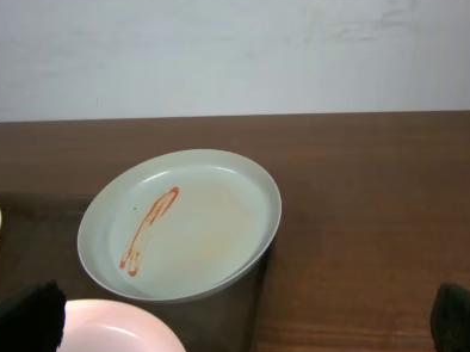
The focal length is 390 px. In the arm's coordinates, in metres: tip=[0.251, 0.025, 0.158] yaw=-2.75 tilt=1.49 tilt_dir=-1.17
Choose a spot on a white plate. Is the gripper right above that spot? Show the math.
White plate: at (179, 226)
Going straight down, the gripper lands: below the image
Error right in the image ≈ -0.082 m
Error up in the image ≈ 0.236 m
Image right, in the arm's axes = (cos(yaw), sin(yaw)) = (cos(-2.75), sin(-2.75)) = (-0.924, -0.382)
Image up, in the arm's axes = (-sin(yaw), cos(yaw)) = (0.382, -0.924)
Move = error right · image right + error up · image up = -0.082 · (-0.924, -0.382) + 0.236 · (0.382, -0.924) = (0.166, -0.187) m
New position = tip + move = (0.251, 0.025) + (0.166, -0.187) = (0.417, -0.162) m
Distance to move = √(0.166² + (-0.187)²) = 0.250 m
Lined up (within 0.02 m)? 0.250 ≥ 0.02, so no
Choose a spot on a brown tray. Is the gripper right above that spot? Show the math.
Brown tray: at (32, 259)
Going straight down, the gripper lands: below the image
Error right in the image ≈ -0.221 m
Error up in the image ≈ 0.208 m
Image right, in the arm's axes = (cos(yaw), sin(yaw)) = (cos(-2.75), sin(-2.75)) = (-0.924, -0.382)
Image up, in the arm's axes = (-sin(yaw), cos(yaw)) = (0.382, -0.924)
Move = error right · image right + error up · image up = -0.221 · (-0.924, -0.382) + 0.208 · (0.382, -0.924) = (0.284, -0.108) m
New position = tip + move = (0.251, 0.025) + (0.284, -0.108) = (0.535, -0.083) m
Distance to move = √(0.284² + (-0.108)²) = 0.304 m
Lined up (within 0.02 m)? 0.304 ≥ 0.02, so no
